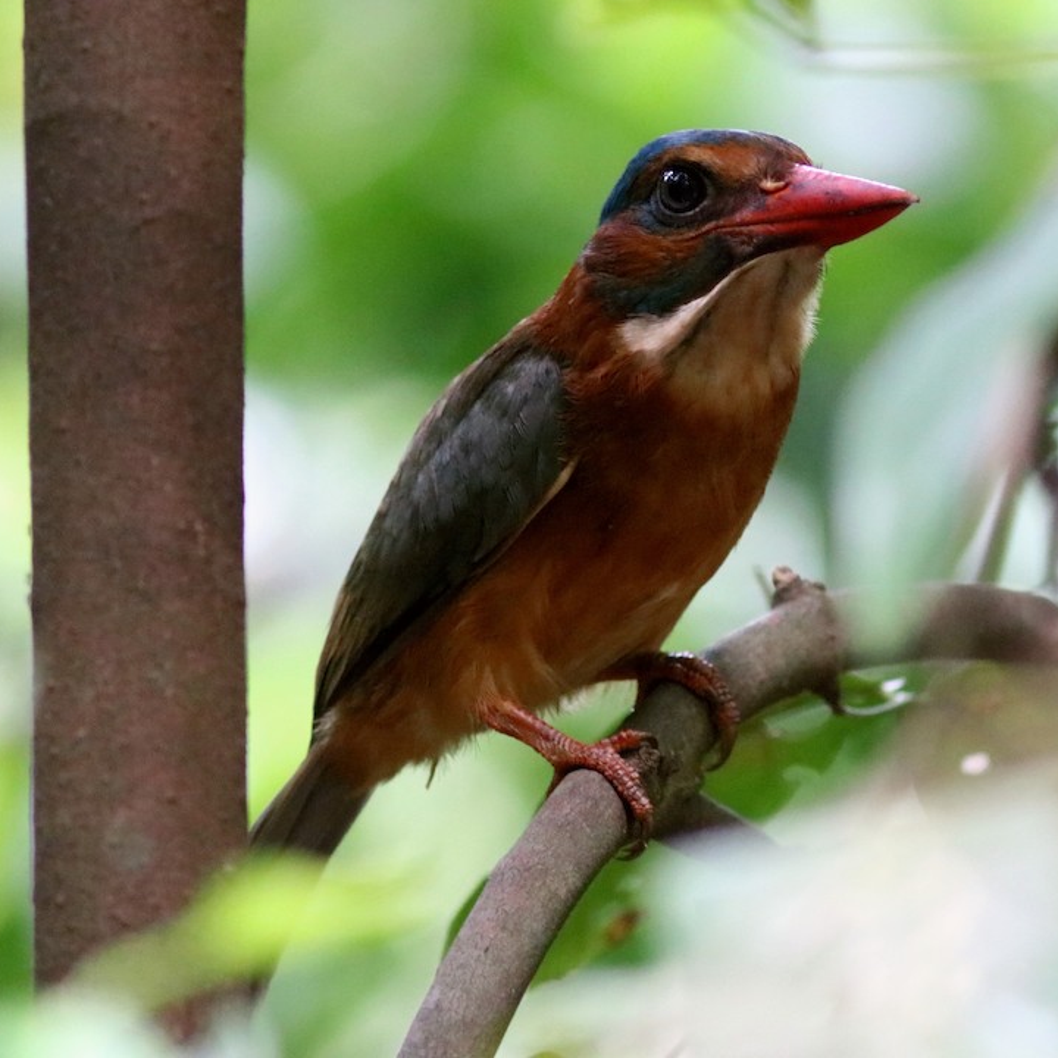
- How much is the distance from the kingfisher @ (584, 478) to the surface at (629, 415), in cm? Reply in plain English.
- Around 1.6 centimetres.
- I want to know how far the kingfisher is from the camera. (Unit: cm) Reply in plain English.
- Close to 60.5 centimetres.
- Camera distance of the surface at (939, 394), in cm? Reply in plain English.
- Roughly 41.5 centimetres from the viewpoint.
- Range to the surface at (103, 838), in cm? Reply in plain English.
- Depth: 51.2 centimetres.
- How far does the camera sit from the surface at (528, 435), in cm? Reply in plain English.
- Maybe 60.7 centimetres.
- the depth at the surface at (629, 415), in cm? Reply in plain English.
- That's 60.1 centimetres.
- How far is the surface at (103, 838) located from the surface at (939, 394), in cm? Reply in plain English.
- About 18.2 centimetres, straight-line.
